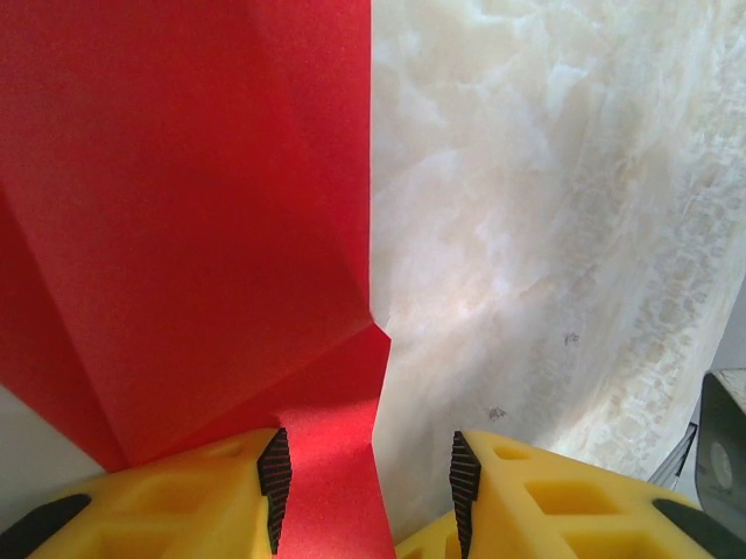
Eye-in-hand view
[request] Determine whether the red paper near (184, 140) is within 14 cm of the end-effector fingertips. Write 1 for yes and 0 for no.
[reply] 1
